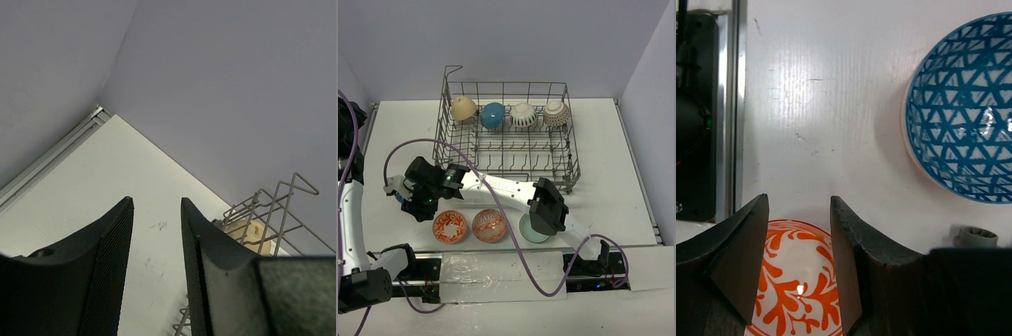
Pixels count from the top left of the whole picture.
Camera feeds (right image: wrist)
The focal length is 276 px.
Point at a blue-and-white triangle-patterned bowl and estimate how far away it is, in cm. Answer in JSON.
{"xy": [966, 105], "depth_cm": 21.6}
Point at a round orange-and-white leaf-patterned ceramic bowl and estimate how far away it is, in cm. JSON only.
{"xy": [796, 286], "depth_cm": 26.4}
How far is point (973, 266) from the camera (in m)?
0.032
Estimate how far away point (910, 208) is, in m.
0.253
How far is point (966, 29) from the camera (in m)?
0.168
